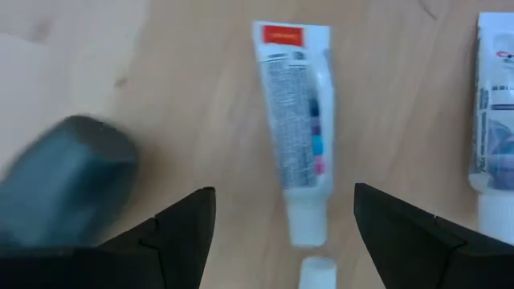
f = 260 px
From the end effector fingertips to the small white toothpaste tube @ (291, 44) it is 6.9 centimeters.
